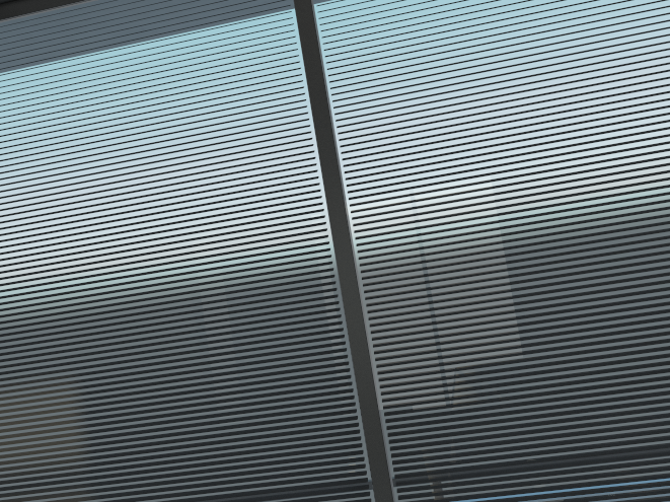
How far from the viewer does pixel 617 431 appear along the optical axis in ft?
7.80

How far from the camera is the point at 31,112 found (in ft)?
8.70

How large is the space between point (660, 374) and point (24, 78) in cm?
198

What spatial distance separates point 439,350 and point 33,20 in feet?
5.08

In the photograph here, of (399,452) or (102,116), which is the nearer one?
(399,452)

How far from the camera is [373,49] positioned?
248cm

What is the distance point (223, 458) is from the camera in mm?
2552

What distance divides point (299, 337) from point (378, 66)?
0.78m

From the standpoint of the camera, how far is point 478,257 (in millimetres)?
2435

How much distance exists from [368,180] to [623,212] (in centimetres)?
67

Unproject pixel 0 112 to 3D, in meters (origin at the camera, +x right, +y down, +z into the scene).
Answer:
(-1.01, -0.42, 2.63)

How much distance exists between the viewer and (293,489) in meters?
2.49

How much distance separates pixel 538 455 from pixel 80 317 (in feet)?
4.38

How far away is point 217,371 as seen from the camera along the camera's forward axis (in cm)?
256

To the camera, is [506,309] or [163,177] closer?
[506,309]

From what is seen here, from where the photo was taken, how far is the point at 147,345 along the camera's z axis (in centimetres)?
256

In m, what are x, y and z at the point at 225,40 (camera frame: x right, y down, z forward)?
(-0.32, -0.61, 2.57)

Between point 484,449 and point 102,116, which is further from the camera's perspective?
point 102,116

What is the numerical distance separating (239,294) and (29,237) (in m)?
0.67

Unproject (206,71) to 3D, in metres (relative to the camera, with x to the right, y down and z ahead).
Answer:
(-0.37, -0.52, 2.58)

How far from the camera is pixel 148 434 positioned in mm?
2584
